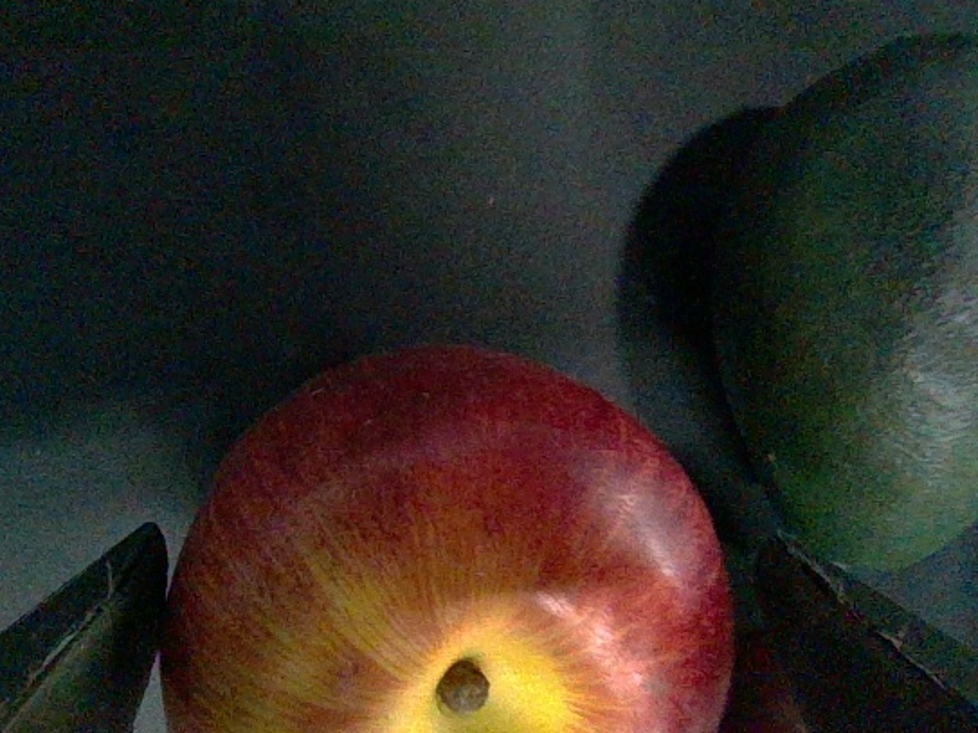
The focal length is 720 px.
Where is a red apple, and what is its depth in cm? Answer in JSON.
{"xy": [449, 584], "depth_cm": 7.1}
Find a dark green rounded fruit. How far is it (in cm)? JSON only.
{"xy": [861, 316], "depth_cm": 10.8}
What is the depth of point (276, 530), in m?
0.073
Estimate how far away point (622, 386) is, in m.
0.139
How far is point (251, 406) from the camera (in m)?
0.127
